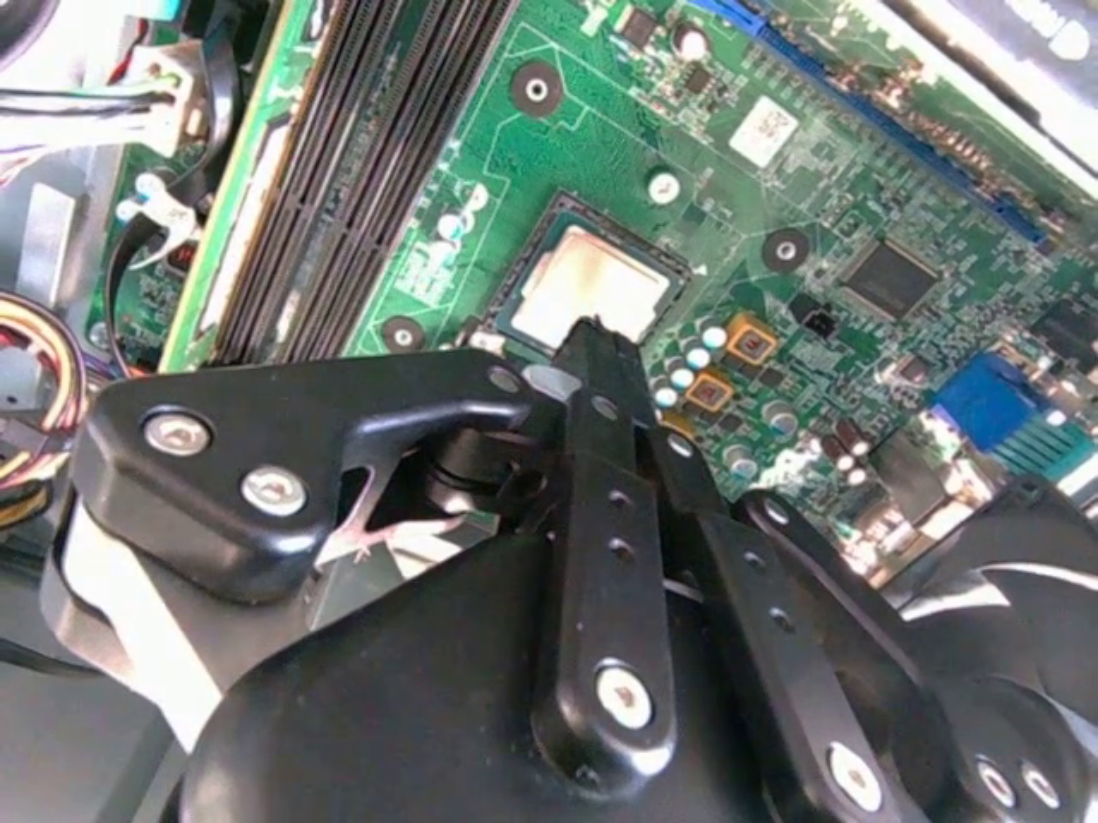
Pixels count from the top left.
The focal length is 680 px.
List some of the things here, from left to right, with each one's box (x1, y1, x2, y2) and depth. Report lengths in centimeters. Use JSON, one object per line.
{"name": "multicolored wire bundle", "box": [0, 291, 87, 490], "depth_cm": 16.1}
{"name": "multicolored wire bundle", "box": [0, 79, 173, 185], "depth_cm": 12.4}
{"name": "white cable connector", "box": [127, 39, 208, 158], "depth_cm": 13.7}
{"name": "green computer motherboard", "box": [142, 0, 1098, 538], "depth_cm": 18.2}

